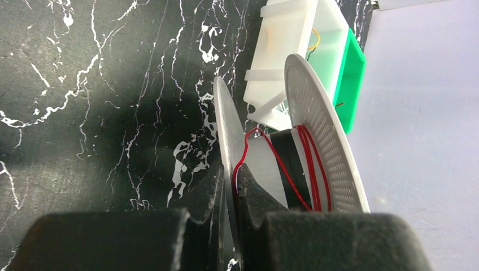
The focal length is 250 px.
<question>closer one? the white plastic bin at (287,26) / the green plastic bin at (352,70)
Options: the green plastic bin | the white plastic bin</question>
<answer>the white plastic bin</answer>
